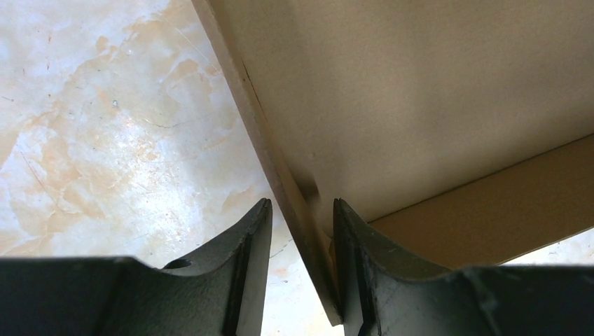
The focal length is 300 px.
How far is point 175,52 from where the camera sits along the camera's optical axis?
0.455 feet

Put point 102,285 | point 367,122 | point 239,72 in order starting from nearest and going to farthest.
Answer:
point 102,285
point 239,72
point 367,122

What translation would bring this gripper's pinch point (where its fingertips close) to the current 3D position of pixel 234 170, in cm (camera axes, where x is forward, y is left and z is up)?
(0.9, 3.5, 1.8)

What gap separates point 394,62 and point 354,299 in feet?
0.358

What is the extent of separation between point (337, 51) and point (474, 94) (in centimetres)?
7.6

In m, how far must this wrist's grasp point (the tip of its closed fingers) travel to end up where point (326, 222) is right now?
0.020

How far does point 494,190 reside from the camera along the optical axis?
160 millimetres

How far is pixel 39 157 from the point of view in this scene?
0.472 ft

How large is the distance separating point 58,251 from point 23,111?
7.3cm

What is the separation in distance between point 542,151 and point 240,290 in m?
0.183

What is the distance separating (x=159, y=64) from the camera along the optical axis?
0.457 feet

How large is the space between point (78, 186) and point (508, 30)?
0.749ft

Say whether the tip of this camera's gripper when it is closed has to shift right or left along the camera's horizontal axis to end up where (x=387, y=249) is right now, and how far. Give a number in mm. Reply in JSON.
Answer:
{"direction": "right", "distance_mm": 24}

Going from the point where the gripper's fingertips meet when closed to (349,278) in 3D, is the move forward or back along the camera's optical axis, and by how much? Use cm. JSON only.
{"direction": "back", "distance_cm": 5.9}

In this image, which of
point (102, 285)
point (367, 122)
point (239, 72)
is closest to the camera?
point (102, 285)

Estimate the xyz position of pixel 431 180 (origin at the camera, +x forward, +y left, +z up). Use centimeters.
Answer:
(16.4, -7.0, -0.7)

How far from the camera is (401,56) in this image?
0.469 ft

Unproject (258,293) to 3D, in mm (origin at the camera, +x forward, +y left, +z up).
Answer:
(105, 15, -44)

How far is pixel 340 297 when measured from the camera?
119mm

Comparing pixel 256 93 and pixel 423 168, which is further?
pixel 423 168

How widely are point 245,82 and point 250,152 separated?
41 millimetres

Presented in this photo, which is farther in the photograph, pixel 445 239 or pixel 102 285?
pixel 445 239

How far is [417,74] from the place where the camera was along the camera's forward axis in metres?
0.147

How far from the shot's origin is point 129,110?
0.471ft

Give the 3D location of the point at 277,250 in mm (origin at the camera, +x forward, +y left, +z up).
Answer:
(175, 14, -48)

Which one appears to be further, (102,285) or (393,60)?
(393,60)

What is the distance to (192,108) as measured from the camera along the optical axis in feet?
0.481
